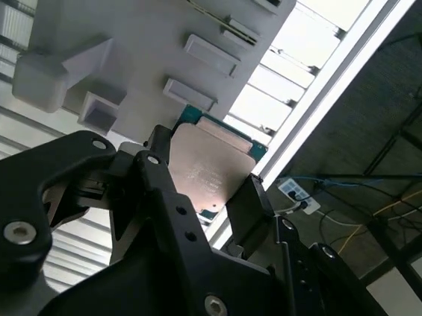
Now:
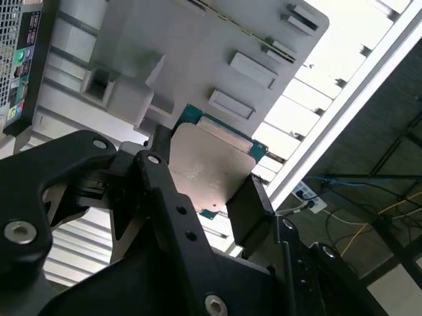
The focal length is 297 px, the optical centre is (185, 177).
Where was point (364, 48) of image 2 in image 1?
[339, 30]
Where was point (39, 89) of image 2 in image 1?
out of view
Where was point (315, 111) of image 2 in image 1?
[287, 103]
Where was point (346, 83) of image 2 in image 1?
[319, 70]
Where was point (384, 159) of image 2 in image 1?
[378, 158]
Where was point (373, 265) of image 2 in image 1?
[369, 267]
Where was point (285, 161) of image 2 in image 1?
hidden
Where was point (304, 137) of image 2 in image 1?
[275, 132]
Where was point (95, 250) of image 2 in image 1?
[56, 255]
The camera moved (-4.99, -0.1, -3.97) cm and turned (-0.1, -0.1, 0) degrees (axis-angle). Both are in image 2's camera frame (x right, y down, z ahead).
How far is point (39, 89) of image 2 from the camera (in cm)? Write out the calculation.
In image 1: out of view, so can't triangulate
Estimated depth: about 35.2 cm
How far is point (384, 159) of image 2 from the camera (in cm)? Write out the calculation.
In image 1: (378, 158)
Lens distortion: small
With the camera's turn undone = (378, 158) rotated by (0.1, 0.1, 0) degrees = (379, 157)
Shift in x = 379 - 384 = -5 px, too small to triangulate
Estimated depth: about 125.9 cm
